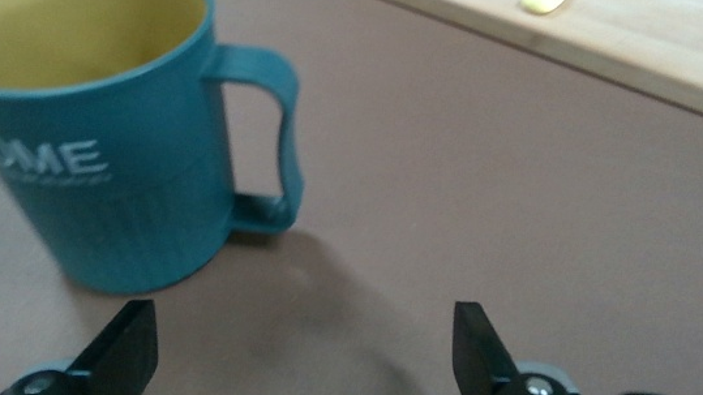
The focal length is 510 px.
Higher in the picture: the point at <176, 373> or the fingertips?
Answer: the fingertips
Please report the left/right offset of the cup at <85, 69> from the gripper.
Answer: 9.0 cm to the left
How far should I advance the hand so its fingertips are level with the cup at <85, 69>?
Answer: 4.4 cm
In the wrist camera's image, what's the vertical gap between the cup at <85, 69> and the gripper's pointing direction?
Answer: 8.7 cm up
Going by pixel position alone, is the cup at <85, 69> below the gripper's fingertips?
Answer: no
